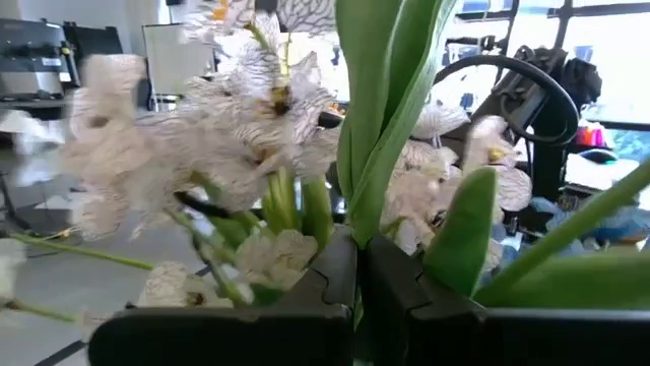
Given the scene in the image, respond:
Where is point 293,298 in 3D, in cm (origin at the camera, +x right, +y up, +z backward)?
(-0.7, -2.1, -6.2)

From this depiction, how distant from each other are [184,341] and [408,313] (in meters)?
0.038

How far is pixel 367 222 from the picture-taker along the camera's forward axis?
9.7 cm

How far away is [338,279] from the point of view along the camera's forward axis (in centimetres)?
7.0

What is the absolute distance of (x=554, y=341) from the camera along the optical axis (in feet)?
0.116

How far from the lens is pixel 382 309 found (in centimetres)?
7.4

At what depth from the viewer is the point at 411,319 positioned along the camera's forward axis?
0.056m

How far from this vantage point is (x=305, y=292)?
0.211 ft

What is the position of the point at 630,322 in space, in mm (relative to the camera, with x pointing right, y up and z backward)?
(33, -15, -35)

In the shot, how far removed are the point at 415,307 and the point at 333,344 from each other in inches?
1.14

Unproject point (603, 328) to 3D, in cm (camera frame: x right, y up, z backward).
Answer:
(3.0, -1.5, -3.5)

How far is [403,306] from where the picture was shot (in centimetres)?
6.1

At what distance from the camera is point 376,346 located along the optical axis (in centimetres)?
8.1

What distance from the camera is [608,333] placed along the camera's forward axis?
0.115 ft
